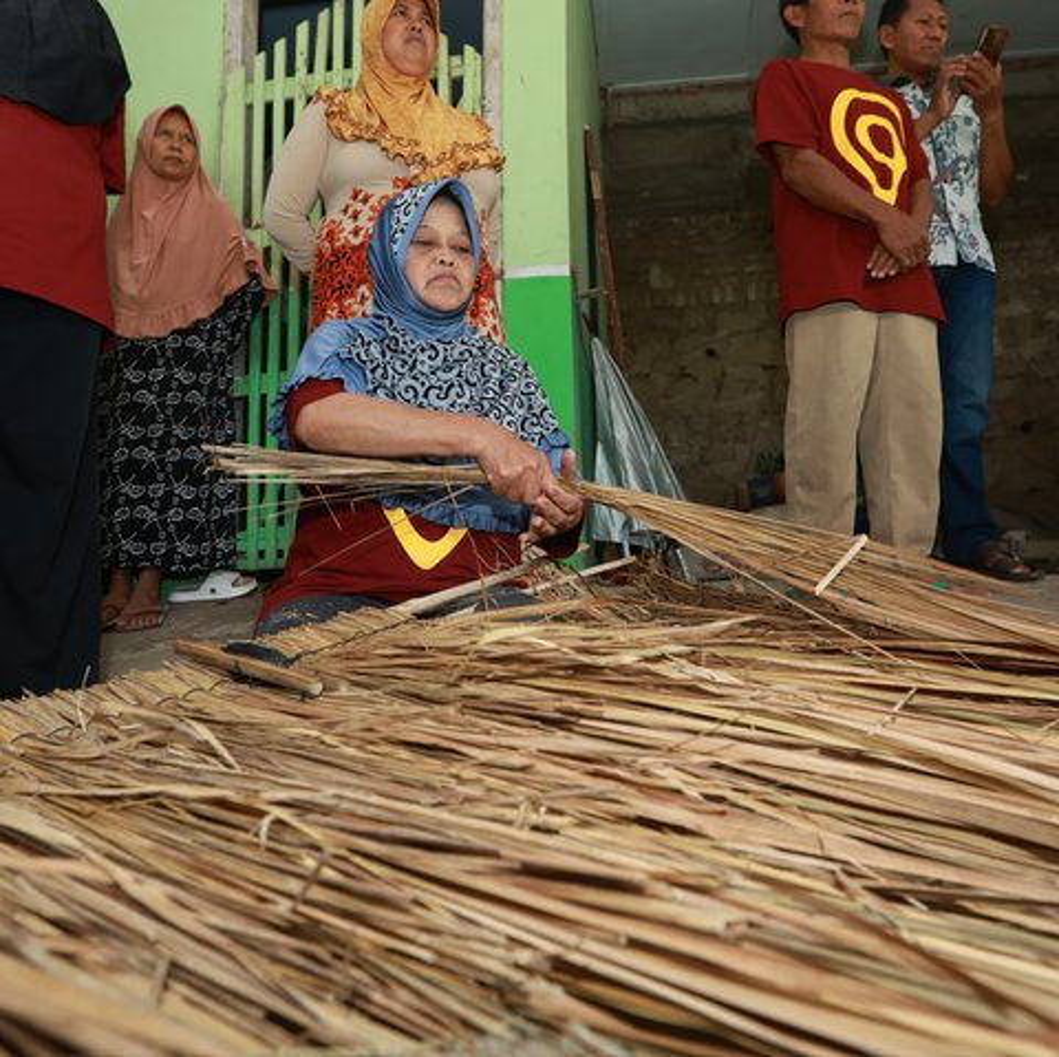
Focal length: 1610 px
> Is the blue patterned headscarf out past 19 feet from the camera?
no
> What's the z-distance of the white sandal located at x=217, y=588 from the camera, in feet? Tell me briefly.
15.5 feet from the camera.
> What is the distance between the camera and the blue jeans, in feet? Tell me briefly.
Looks like 15.4 feet.
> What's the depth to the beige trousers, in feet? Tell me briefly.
Around 14.2 feet.
